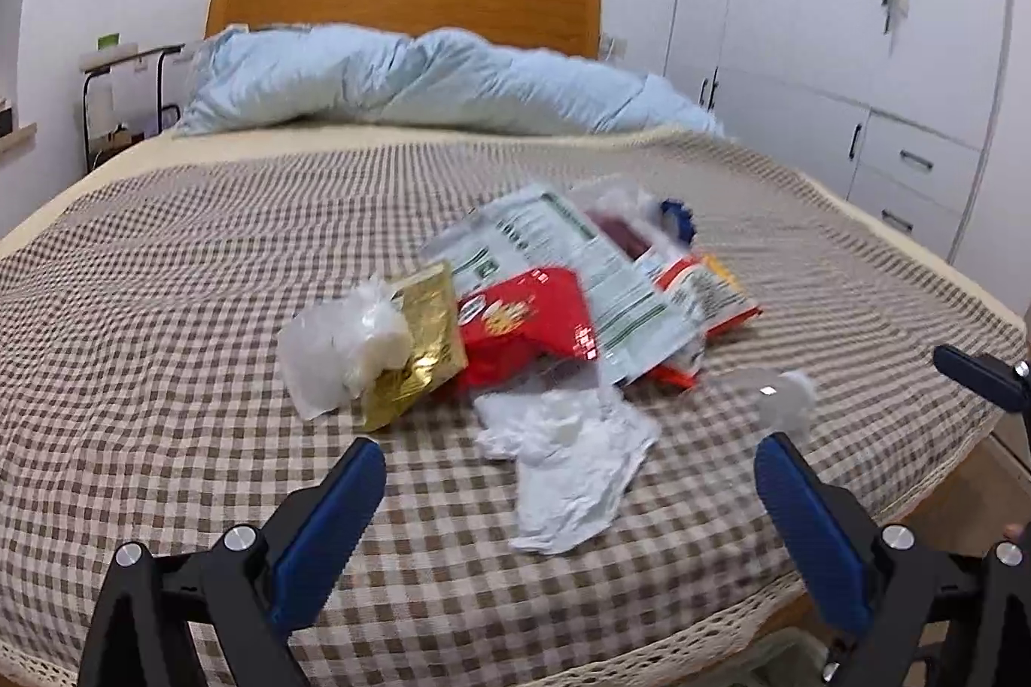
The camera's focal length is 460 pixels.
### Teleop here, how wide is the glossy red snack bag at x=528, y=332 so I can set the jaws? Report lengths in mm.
About 69 mm.

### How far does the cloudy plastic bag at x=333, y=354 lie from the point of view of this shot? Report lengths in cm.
About 20.4 cm.

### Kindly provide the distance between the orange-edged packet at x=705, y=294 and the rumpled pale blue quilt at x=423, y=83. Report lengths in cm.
It's about 85.7 cm.

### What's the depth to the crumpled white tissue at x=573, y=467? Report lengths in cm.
Roughly 19.1 cm from the viewpoint.

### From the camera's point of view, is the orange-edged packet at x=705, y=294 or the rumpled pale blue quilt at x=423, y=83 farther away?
the rumpled pale blue quilt

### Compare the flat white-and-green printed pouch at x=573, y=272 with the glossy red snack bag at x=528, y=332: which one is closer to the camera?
I'd say the glossy red snack bag.

